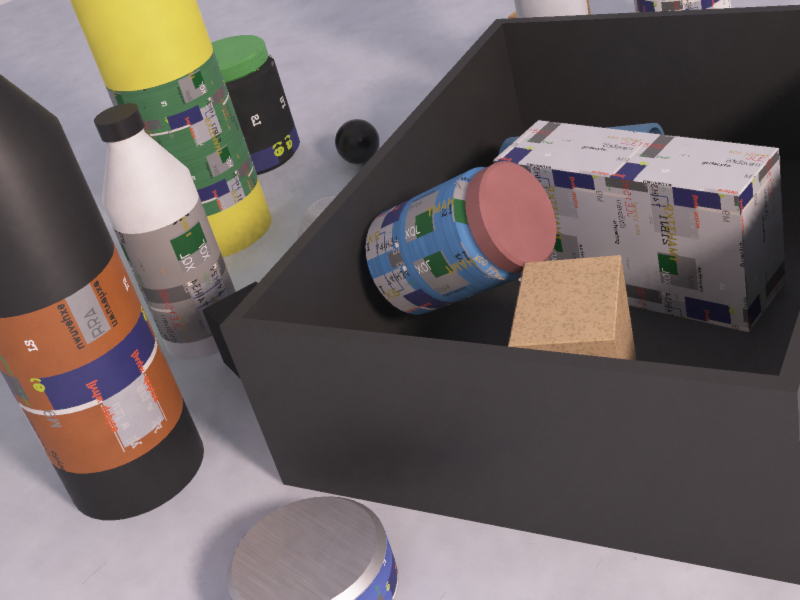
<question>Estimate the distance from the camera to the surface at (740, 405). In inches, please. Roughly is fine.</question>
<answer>19 in</answer>
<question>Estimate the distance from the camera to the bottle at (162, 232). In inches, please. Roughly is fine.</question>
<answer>29 in</answer>
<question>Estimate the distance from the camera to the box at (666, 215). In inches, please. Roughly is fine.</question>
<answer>26 in</answer>
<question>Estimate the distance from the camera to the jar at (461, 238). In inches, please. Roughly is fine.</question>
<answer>25 in</answer>
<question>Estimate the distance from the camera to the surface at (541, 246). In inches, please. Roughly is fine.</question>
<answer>26 in</answer>
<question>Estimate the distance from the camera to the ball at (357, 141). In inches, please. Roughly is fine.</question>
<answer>38 in</answer>
